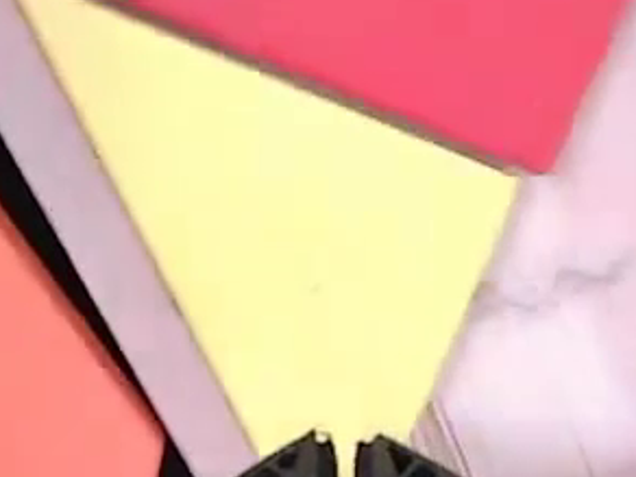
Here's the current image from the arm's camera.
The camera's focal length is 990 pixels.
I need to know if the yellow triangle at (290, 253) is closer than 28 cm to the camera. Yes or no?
Yes
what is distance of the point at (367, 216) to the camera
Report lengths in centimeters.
About 13.4 cm.
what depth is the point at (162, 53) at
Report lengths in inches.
5.1 in.
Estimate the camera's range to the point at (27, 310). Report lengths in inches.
Somewhere near 5.4 in.
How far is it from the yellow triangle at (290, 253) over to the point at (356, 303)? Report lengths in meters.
Close to 0.011 m.
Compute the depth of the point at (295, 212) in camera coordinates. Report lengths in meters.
I'd say 0.135 m.
